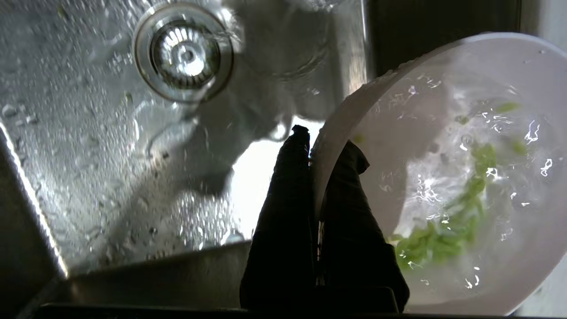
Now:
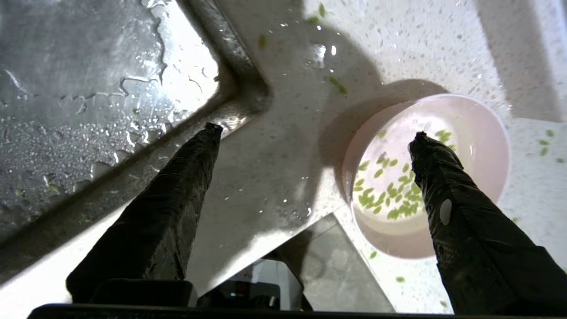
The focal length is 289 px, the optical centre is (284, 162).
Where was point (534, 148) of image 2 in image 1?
out of view
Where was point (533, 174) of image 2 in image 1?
out of view
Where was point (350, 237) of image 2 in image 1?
out of view
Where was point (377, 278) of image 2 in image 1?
out of view
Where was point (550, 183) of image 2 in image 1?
out of view
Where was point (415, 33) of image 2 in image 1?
out of view
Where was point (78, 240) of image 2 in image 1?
out of view
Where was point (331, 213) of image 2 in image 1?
out of view
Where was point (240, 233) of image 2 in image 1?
out of view
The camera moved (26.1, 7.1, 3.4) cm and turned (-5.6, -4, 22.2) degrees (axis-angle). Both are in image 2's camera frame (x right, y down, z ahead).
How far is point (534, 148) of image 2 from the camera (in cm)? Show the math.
In image 1: out of view, so can't triangulate
Estimated depth: about 29.1 cm
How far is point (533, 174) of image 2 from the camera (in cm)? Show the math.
In image 1: out of view, so can't triangulate
Estimated depth: about 30.0 cm
